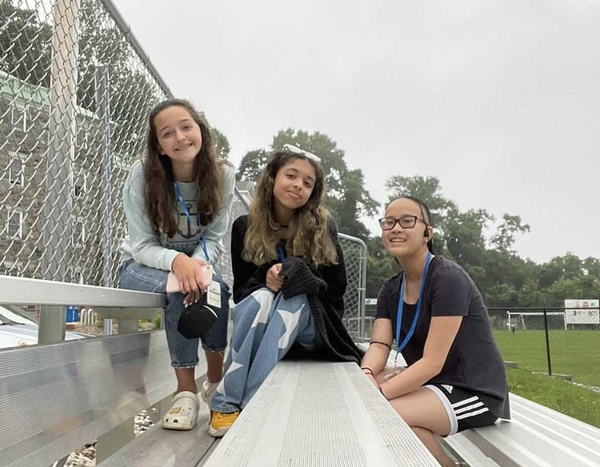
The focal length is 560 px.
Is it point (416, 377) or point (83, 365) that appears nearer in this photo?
point (83, 365)

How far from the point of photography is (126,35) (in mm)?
2250

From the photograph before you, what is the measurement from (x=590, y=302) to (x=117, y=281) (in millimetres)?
49753

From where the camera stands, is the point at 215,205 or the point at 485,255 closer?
the point at 215,205

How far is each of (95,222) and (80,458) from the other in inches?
75.9

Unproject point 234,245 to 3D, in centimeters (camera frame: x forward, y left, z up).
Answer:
(238, 28, -5)

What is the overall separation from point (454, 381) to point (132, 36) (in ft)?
5.96

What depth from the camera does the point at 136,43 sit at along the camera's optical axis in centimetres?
236

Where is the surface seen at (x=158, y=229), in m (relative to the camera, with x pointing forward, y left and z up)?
(2.09, 0.53, 0.02)

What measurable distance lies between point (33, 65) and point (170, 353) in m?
1.02

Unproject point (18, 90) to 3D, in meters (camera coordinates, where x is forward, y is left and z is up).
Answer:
(1.56, 0.78, 0.40)

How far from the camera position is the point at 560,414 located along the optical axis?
2.24m

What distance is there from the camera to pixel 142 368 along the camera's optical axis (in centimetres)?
190

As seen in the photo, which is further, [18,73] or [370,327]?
[370,327]

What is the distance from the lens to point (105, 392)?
5.06 ft

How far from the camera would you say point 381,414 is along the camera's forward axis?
102 cm

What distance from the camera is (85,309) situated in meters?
2.20

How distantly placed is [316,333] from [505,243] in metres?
65.6

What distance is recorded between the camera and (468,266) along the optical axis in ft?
187

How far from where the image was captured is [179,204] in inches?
86.1

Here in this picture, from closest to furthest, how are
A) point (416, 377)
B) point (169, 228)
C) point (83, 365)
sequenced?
point (83, 365) < point (416, 377) < point (169, 228)

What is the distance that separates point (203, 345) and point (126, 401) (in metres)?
0.45

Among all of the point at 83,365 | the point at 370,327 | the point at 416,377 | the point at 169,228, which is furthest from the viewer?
the point at 370,327
